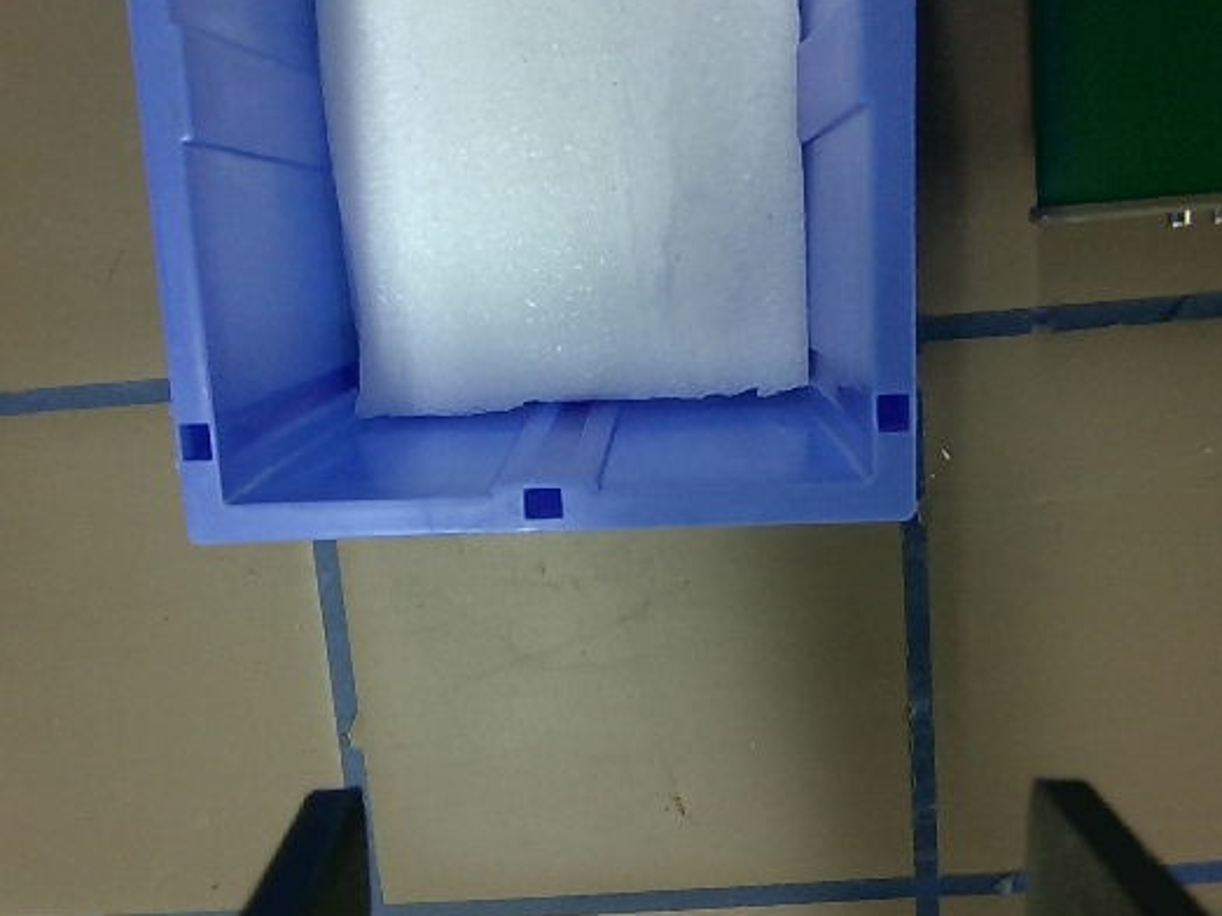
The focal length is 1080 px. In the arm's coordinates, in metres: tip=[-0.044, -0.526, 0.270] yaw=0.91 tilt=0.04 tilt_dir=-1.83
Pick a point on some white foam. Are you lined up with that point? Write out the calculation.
White foam: at (559, 33)
Going straight down, the gripper lands at: (667, 475)
Error right in the image ≈ -0.035 m
Error up in the image ≈ 0.163 m
Image right, in the arm's axes = (cos(yaw), sin(yaw)) = (cos(0.91), sin(0.91)) = (0.614, 0.790)
Image up, in the arm's axes = (-sin(yaw), cos(yaw)) = (-0.790, 0.614)
Move = error right × image right + error up × image up = -0.035 × (0.614, 0.790) + 0.163 × (-0.790, 0.614) = (-0.150, 0.072) m
Target = tip + move = (-0.044, -0.526) + (-0.150, 0.072) = (-0.194, -0.454) m
Length of the move = √((-0.150)² + 0.072²) = 0.166 m
Lined up (within 0.02 m)? 0.166 ≥ 0.02, so no
